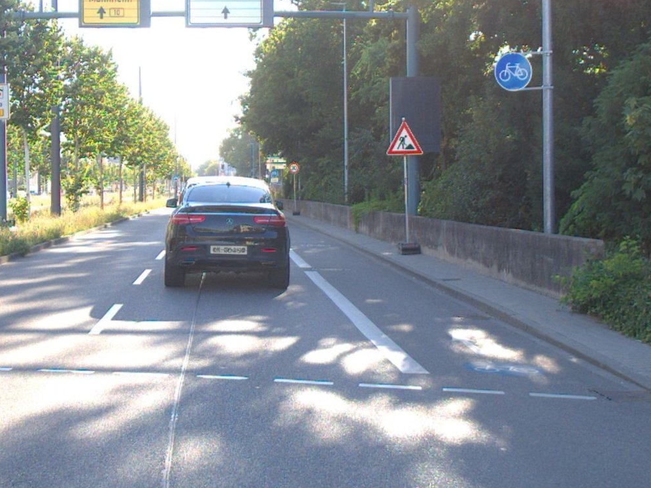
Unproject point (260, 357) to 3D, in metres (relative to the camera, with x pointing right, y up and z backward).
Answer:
(-0.64, -1.05, -10.30)

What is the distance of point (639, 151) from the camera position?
1328 cm

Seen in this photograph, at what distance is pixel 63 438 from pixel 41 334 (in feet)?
16.3

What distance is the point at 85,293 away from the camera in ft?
51.7

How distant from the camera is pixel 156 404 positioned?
7.79 metres

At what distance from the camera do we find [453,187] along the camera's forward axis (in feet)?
81.9

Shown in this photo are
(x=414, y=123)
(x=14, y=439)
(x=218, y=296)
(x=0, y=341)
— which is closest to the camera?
(x=14, y=439)

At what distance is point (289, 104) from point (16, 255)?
44886 millimetres

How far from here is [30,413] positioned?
7339mm

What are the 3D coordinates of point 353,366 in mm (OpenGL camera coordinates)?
(254, -1082, -9923)

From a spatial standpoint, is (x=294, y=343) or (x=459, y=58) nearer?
(x=294, y=343)

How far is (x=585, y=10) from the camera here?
18158mm

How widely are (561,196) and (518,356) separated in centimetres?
870

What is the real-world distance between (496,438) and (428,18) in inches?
793

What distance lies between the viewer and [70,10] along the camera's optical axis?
27.0 m

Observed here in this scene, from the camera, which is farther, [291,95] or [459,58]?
[291,95]

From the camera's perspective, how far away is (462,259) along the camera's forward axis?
20.6 m

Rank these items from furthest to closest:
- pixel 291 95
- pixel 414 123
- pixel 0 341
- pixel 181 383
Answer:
pixel 291 95 → pixel 414 123 → pixel 0 341 → pixel 181 383

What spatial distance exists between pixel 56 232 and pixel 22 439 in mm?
23180

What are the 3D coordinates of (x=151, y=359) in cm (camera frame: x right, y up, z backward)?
(-164, -104, -987)

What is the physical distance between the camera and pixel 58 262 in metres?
21.9

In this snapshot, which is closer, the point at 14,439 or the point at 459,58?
the point at 14,439

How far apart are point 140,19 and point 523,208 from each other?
11.4 metres
